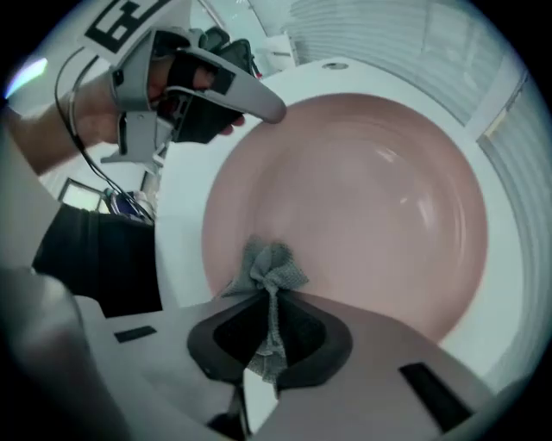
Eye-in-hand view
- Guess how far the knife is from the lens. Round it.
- no knife in view
- Find the small grey cloth. Give the pixel, then the depth in centimetres.
- (x=271, y=269), 12cm
